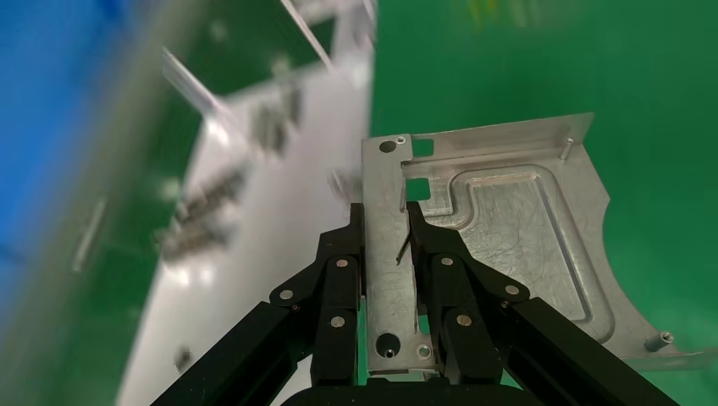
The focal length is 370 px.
From the viewpoint of this photo, point <465, 106> is 16.8 inches away.
Point <599, 87> and point <228, 279> differ in depth, and the closer of them is point <599, 87>.
Point <362, 102> lies at roughly 25.3 inches from the camera.
Point <671, 215> sits 11.6 inches from the camera.
The distance from point <362, 102> to point <228, 279> is 14.6 inches.
The depth of point <301, 97> is 28.1 inches.
